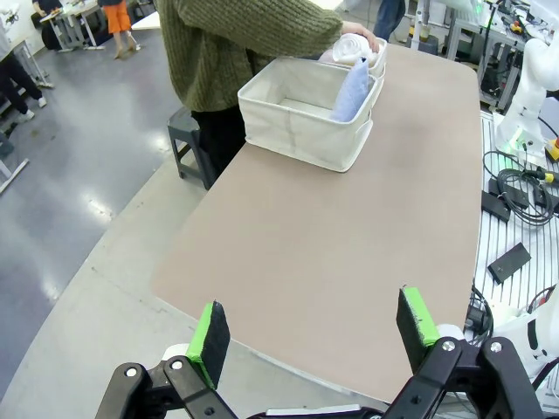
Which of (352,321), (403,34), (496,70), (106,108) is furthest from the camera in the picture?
(403,34)

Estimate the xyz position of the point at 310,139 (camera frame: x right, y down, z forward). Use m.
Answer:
(0.072, -0.161, 0.675)

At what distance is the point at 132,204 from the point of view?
6.048 ft

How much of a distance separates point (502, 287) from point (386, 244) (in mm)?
385

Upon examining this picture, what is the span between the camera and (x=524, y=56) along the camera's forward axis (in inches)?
28.54

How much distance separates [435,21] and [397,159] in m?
2.365

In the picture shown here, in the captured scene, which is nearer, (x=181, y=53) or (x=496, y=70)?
(x=181, y=53)

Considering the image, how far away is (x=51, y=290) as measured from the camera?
1.536m

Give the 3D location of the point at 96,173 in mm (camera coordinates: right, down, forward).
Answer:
(-1343, -296, 2075)

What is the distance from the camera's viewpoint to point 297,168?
0.726 metres

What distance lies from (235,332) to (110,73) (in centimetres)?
361.4

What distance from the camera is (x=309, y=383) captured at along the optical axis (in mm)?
1189

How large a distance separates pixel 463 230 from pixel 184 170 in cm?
161.9

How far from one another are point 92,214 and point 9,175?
4.135 feet

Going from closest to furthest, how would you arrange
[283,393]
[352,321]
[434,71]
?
[352,321] < [434,71] < [283,393]

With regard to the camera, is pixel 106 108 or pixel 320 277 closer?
pixel 320 277

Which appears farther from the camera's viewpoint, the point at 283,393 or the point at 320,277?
the point at 283,393

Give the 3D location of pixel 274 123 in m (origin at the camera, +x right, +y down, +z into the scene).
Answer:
(-0.007, -0.201, 0.692)

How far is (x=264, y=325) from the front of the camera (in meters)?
0.527

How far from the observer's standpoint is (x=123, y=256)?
1.635m

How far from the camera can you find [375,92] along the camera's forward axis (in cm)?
68.3

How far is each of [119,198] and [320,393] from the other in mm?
1657

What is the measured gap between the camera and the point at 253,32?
0.618 meters
